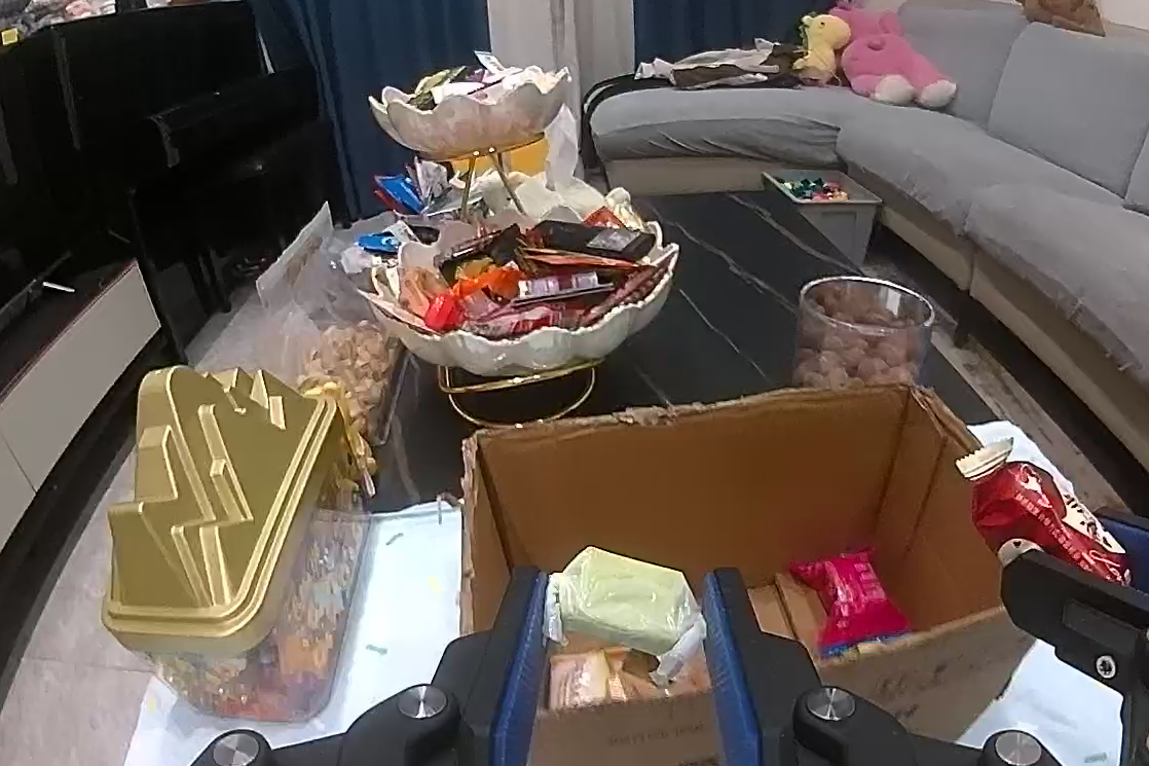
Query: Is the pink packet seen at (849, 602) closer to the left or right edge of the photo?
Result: right
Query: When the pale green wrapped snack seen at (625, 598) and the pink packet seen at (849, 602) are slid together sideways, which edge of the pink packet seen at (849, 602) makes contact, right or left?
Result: left
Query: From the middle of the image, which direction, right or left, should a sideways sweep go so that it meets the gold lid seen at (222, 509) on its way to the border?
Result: left
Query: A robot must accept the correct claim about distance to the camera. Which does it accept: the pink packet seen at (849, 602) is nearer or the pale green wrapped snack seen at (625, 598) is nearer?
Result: the pale green wrapped snack is nearer
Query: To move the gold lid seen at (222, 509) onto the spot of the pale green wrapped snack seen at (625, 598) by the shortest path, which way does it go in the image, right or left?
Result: right
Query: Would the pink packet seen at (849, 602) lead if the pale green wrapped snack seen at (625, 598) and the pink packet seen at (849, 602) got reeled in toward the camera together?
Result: no
